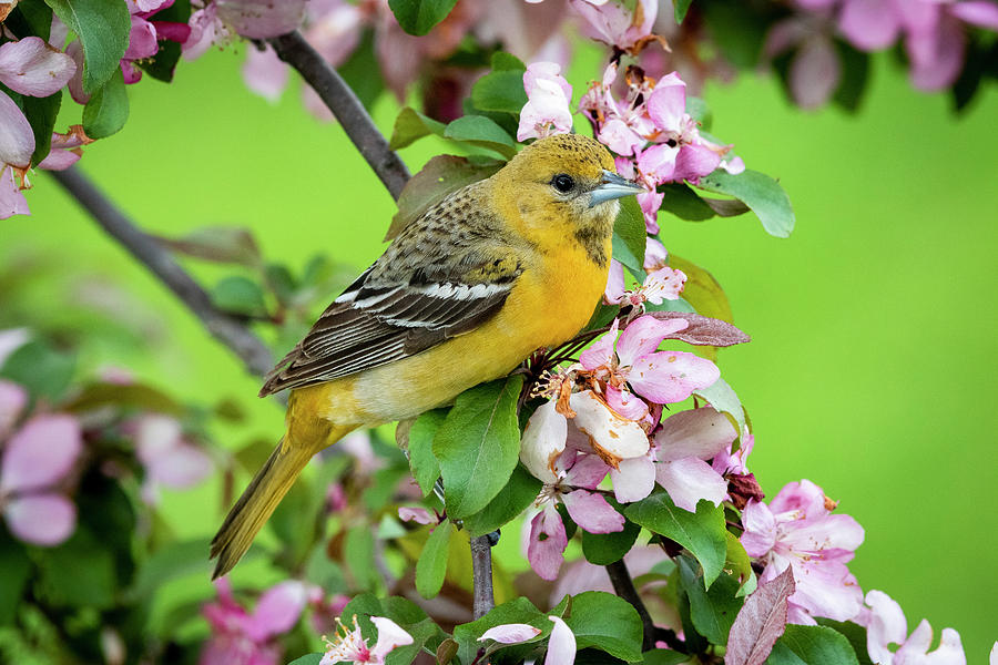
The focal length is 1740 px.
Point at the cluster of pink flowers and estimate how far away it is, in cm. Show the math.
Position in the image: (620, 435)
Endpoints: (527, 552), (686, 321)
Size in pixels = sqrt((686 - 527)^2 + (552 - 321)^2) = 280 px
True size: about 7.6 cm
Depth = focal length * true size / size in pixels = 1740 * 7.6 / 280 = 47.2 cm
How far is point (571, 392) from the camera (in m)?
0.469
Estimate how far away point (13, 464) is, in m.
0.634
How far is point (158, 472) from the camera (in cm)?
66.9
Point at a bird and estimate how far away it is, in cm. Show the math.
Position in the image: (444, 310)
Endpoints: (211, 546), (613, 164)
Size in pixels = sqrt((613 - 211)^2 + (546 - 164)^2) = 555 px
True size: about 17.9 cm
Depth = focal length * true size / size in pixels = 1740 * 17.9 / 555 = 56.1 cm
